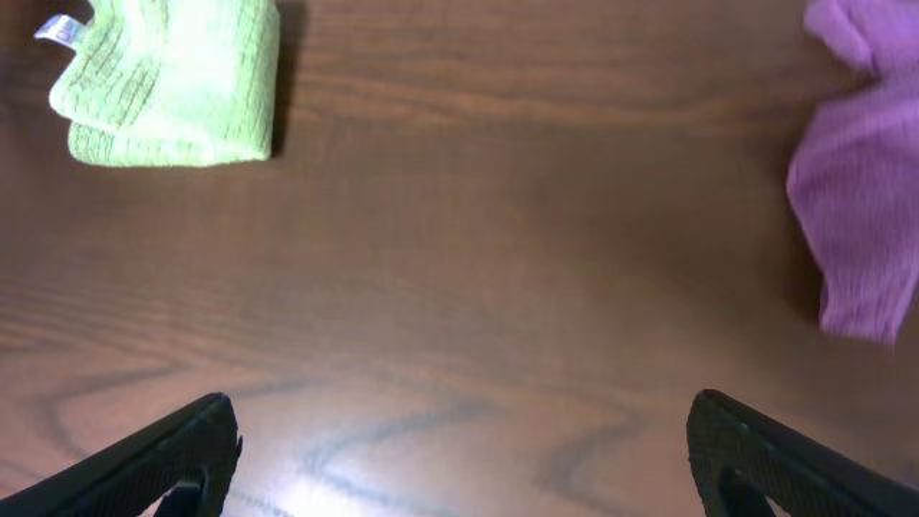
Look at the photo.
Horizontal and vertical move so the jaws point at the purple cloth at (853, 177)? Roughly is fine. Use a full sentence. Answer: Centering the claw on the purple cloth at (853, 177) means moving it 220 millimetres to the right and 5 millimetres up.
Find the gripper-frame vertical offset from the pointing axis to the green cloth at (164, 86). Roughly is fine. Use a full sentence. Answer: Aligning the fingers with the green cloth at (164, 86), as seen in the wrist camera, takes a vertical move of 45 millimetres up.
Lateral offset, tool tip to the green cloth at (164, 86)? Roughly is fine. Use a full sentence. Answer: The lateral offset of the green cloth at (164, 86) from the gripper fingertips is 204 millimetres to the left.
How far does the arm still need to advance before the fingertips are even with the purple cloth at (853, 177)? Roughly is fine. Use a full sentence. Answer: Depth-wise, along the approach, the purple cloth at (853, 177) lies in front of the fingers by 181 millimetres.
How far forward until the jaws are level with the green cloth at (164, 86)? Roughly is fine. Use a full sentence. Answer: Depth-wise, along the approach, the green cloth at (164, 86) lies in front of the fingers by 268 millimetres.
